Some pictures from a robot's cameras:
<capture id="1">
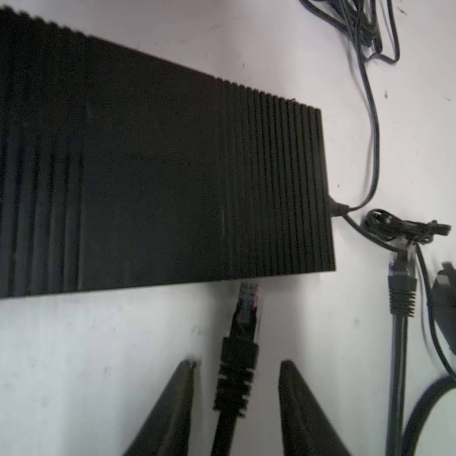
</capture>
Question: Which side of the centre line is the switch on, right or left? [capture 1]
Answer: Left

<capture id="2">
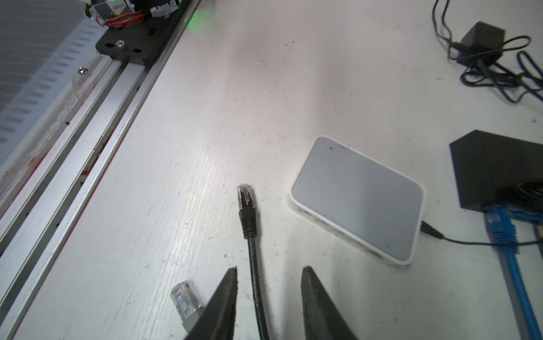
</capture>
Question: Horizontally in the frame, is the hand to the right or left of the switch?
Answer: Left

